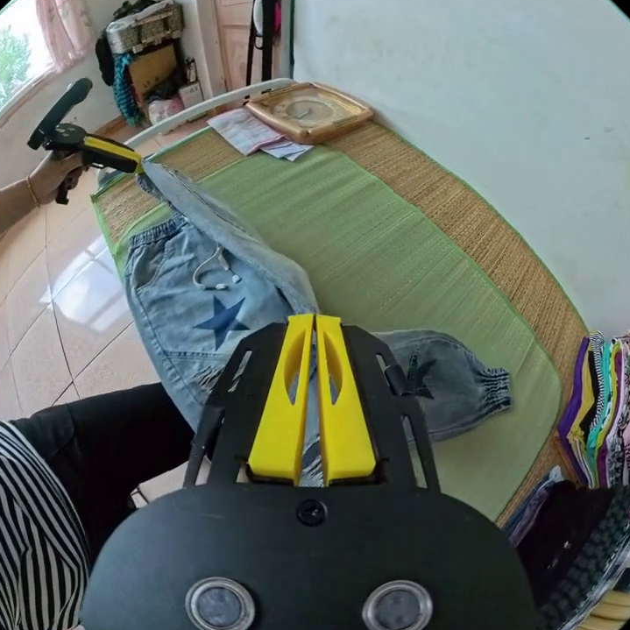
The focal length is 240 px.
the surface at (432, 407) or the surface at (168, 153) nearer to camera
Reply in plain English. Looks like the surface at (432, 407).
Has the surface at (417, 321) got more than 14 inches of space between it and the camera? Yes
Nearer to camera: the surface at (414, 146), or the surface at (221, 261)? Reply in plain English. The surface at (221, 261), it seems.
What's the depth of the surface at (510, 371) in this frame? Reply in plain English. Roughly 22 inches.
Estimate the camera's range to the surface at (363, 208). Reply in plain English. Close to 28 inches.
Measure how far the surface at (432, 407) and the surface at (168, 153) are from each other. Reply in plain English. 51 inches
